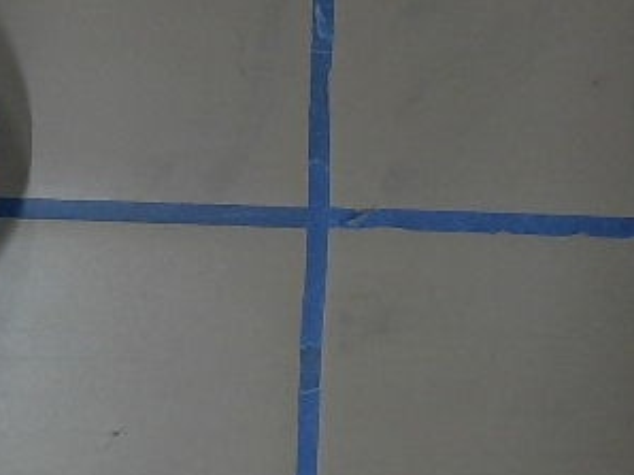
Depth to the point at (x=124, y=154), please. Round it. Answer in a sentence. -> The point at (x=124, y=154) lies at roughly 0.45 metres from the camera.
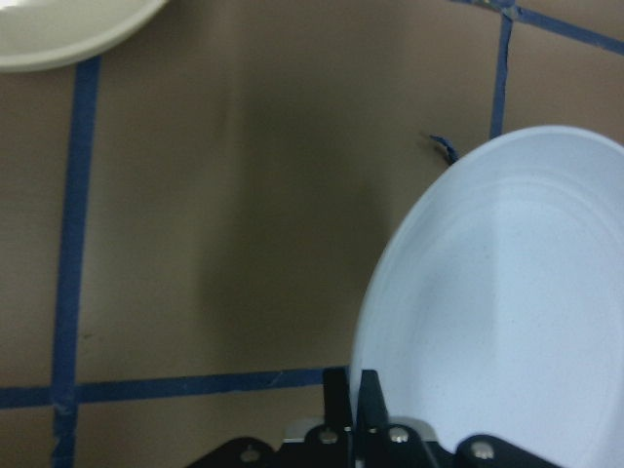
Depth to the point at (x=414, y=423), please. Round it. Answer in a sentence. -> The point at (x=414, y=423) lies at roughly 0.13 metres from the camera.
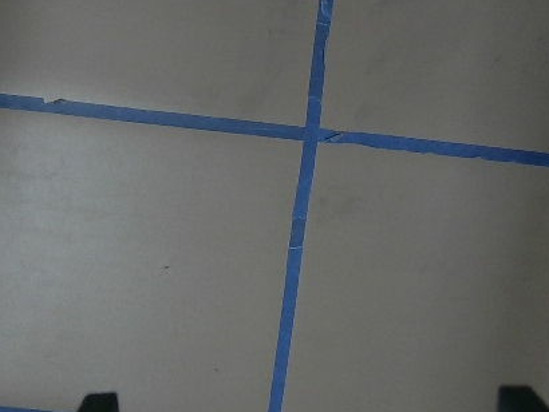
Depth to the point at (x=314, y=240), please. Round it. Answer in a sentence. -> The point at (x=314, y=240) lies at roughly 0.46 metres from the camera.
